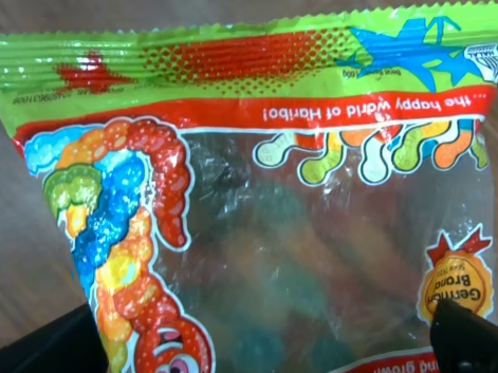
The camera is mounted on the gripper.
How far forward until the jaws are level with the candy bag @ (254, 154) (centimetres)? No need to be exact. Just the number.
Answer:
1
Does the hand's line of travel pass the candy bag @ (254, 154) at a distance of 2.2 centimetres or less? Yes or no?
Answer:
no
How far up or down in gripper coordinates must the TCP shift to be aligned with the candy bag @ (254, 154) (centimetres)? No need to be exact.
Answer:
up 4
